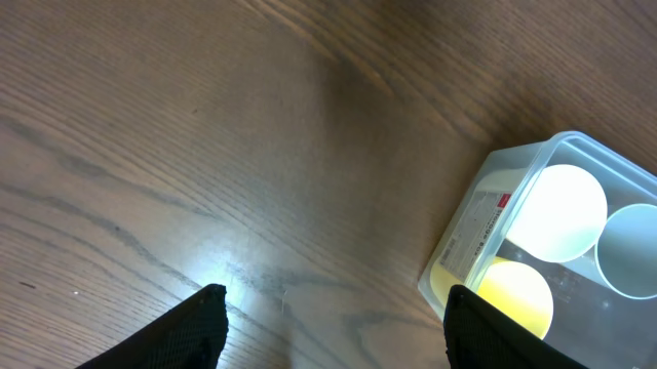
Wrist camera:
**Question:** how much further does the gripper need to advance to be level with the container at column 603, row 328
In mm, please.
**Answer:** Approximately 185 mm.

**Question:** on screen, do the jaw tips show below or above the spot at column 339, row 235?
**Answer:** The jaw tips appear below the spot at column 339, row 235 in the picture.

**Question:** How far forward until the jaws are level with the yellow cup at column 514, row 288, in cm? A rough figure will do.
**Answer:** About 12 cm, forward only.

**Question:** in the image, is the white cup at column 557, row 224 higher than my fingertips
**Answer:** Yes.

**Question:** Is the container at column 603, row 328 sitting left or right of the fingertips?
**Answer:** Pretty sure it's right.

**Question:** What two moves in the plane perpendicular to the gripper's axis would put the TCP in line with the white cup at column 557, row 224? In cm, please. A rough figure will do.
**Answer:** The sideways and vertical offset from the gripper's axis to the white cup at column 557, row 224 is 18 cm to the right and 7 cm down.

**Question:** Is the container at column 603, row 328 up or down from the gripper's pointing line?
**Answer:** For pointing at the container at column 603, row 328, the required vertical shift in the gripper's own frame is down.

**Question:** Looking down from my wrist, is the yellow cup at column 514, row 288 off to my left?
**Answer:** no

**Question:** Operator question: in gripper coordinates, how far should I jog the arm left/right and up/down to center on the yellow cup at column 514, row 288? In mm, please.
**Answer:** Shift 143 mm to the right and 112 mm down.

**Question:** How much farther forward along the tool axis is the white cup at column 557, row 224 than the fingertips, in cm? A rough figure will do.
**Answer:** Roughly 14 cm ahead of the tips.

